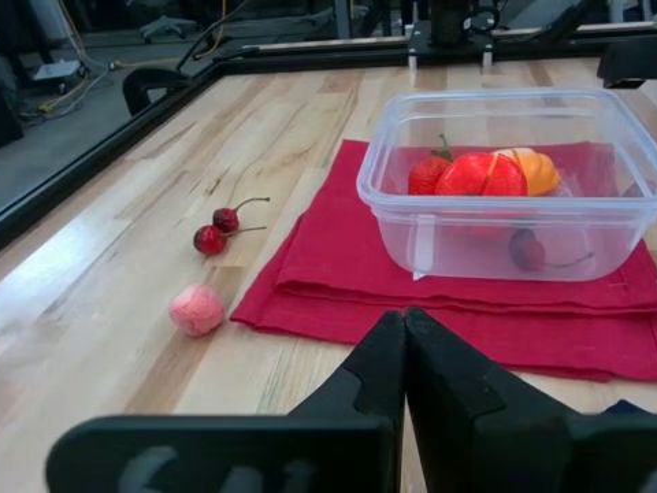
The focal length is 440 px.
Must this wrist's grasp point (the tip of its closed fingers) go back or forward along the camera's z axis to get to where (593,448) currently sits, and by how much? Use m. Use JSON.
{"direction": "back", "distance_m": 0.075}

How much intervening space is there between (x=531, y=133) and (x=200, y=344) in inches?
11.92

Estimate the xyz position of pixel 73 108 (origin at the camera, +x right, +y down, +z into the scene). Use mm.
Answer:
(-2016, -1091, 3642)

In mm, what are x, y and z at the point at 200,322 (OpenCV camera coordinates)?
(-76, 46, 272)

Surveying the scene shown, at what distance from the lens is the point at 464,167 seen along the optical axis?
0.973 ft

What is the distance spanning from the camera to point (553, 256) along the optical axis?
0.830 feet

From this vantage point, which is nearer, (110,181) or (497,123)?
(497,123)

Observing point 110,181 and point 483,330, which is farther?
point 110,181

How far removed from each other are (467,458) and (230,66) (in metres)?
0.809

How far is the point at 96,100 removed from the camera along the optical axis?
3781 millimetres

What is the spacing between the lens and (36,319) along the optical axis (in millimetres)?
314

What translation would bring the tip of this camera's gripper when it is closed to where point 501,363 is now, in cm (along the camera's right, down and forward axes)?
(7.6, 4.3, 12.4)

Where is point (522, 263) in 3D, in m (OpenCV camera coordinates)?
(0.118, 0.010, 0.261)

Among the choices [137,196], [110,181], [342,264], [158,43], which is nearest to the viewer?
[342,264]

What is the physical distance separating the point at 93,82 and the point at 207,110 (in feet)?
12.983

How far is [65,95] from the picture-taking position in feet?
12.117

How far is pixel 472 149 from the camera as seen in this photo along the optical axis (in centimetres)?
37.3

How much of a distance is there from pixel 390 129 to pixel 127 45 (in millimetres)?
5662

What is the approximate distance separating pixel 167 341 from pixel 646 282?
0.293 meters

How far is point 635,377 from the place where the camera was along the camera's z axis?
212 millimetres

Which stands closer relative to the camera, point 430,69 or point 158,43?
point 430,69

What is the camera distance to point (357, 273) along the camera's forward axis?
0.299 meters

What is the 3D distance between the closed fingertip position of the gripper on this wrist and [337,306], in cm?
17.6

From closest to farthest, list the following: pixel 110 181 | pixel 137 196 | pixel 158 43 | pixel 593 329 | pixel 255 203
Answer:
pixel 593 329 < pixel 255 203 < pixel 137 196 < pixel 110 181 < pixel 158 43

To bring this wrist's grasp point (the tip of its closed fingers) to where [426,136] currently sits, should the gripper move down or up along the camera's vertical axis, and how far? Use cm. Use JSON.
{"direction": "up", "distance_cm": 11.5}

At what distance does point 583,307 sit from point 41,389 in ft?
1.035

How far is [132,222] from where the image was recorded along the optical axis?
1.331ft
